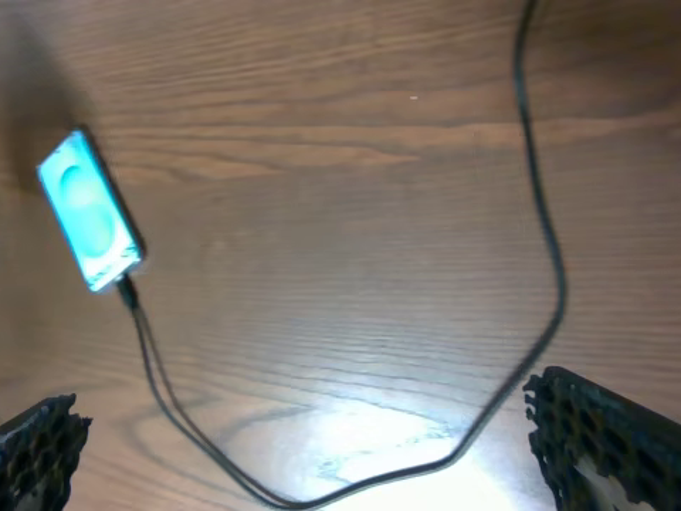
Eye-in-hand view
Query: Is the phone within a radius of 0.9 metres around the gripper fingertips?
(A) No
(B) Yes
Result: (B) Yes
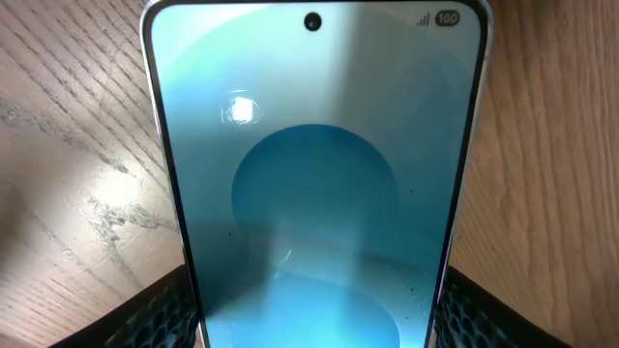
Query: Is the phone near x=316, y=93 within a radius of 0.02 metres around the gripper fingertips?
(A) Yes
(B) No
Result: (B) No
